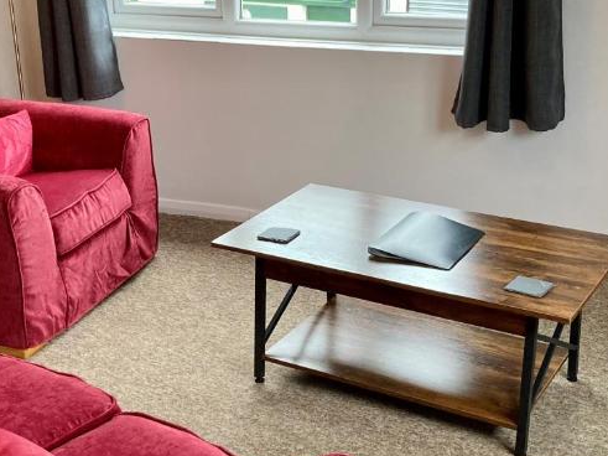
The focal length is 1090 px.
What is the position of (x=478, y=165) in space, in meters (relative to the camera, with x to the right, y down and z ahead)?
(0.69, -0.25, 4.34)

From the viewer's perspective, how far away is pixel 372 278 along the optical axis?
118 inches

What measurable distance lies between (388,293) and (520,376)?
0.51 meters

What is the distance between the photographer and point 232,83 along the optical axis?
4.63 metres

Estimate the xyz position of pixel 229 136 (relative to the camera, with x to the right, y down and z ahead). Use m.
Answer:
(-0.32, -0.40, 4.72)

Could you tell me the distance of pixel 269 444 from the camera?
3125mm

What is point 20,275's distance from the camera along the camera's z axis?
11.4ft

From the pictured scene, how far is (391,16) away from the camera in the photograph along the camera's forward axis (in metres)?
4.43

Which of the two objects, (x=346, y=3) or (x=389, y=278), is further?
(x=346, y=3)

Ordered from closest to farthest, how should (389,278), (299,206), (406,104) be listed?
(389,278)
(299,206)
(406,104)

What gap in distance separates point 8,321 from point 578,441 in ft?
6.01

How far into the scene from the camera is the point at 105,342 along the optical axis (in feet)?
12.2

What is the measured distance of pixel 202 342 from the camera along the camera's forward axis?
12.2ft

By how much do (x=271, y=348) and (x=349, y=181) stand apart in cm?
128

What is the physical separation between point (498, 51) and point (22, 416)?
2.32 meters

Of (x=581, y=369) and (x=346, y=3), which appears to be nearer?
(x=581, y=369)

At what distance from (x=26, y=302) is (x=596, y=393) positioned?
182cm

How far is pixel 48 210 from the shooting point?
11.9ft

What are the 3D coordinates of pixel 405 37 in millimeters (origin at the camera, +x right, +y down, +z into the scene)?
(413, -774, 4427)

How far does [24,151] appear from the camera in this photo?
4.00 m

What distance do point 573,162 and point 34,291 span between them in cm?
208

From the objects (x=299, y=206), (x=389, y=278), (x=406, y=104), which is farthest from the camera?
(x=406, y=104)

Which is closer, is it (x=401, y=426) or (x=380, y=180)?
(x=401, y=426)
